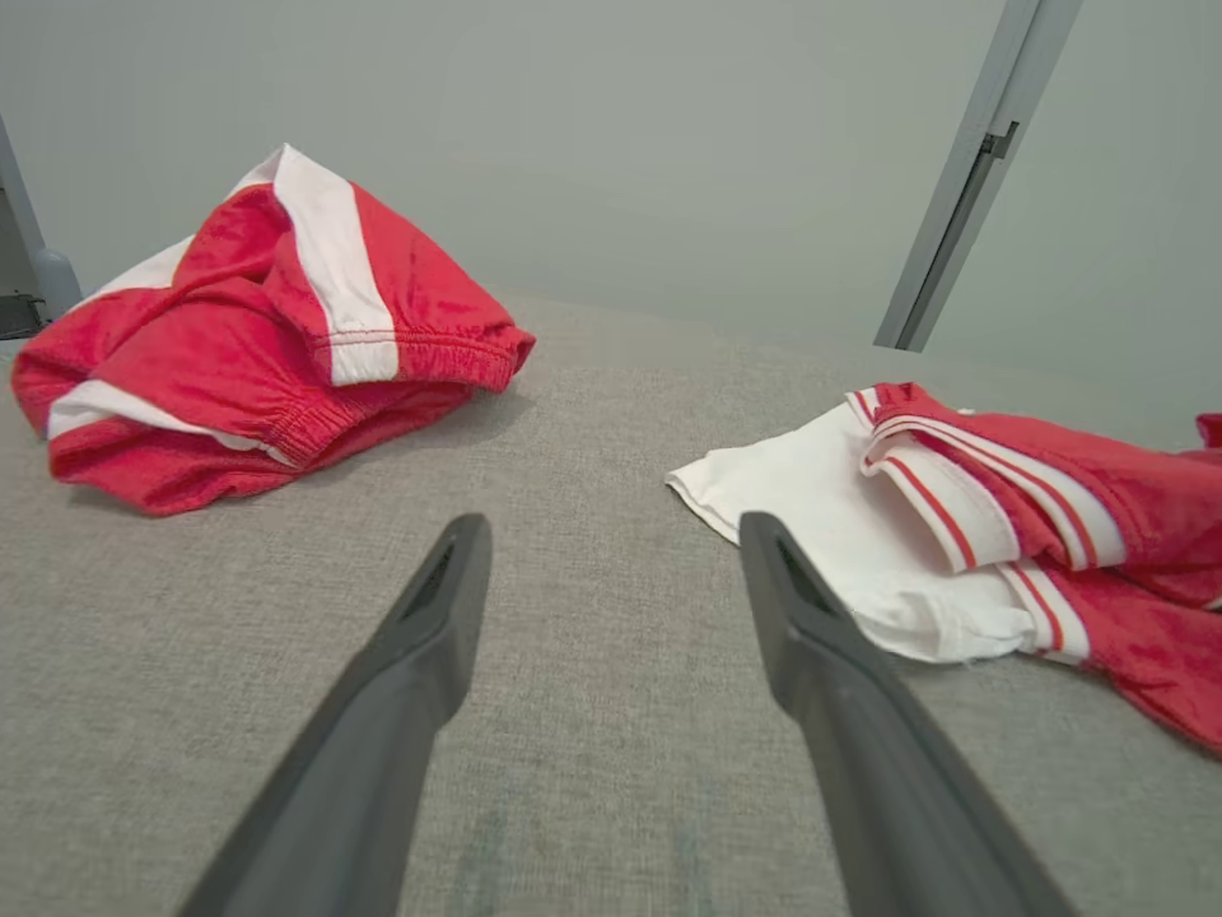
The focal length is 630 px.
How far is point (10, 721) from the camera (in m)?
0.154
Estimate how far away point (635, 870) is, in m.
0.146
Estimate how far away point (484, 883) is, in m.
0.141
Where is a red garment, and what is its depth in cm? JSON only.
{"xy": [299, 335], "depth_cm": 23.9}
